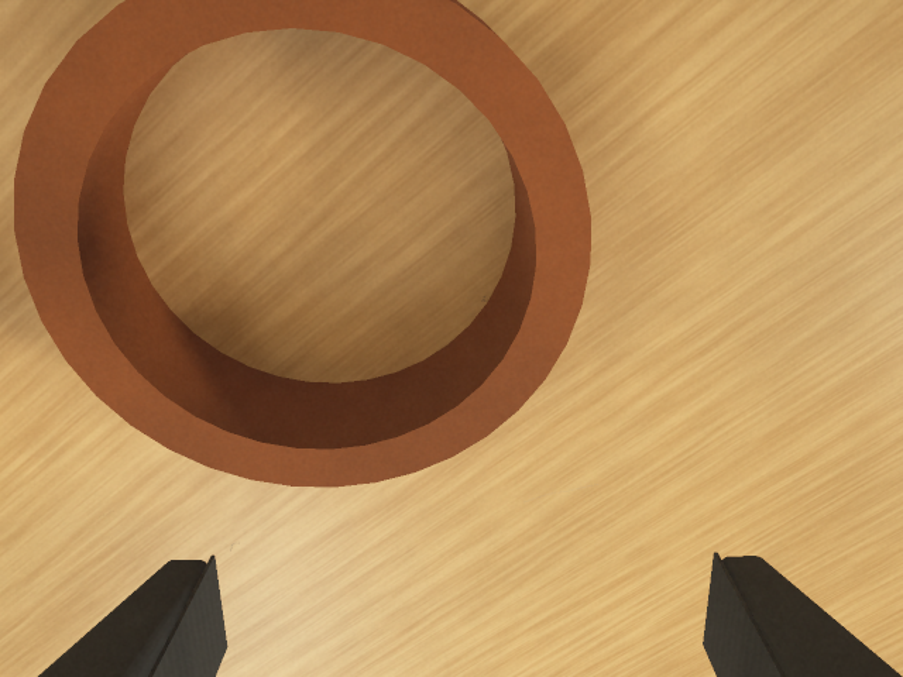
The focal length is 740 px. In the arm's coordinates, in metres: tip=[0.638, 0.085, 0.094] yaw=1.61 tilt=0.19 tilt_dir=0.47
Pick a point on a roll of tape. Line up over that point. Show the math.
Roll of tape: at (223, 391)
Where the gripper would land: (440, 395)
Offset right in the image ≈ -0.044 m
Offset up in the image ≈ 0.012 m
Image right, in the arm's axes = (cos(yaw), sin(yaw)) = (cos(1.61), sin(1.61)) = (-0.039, 0.999)
Image up, in the arm's axes = (-sin(yaw), cos(yaw)) = (-0.999, -0.039)
Move = offset right * image right + offset up * image up = -0.044 * (-0.039, 0.999) + 0.012 * (-0.999, -0.039) = (-0.010, -0.044) m
New position = tip + move = (0.638, 0.085) + (-0.010, -0.044) = (0.628, 0.041) m
Length of the move = sqrt((-0.010)^2 + (-0.044)^2) = 0.045 m
Lined up before moving (within 0.02 m)? 0.045 >= 0.02, so no
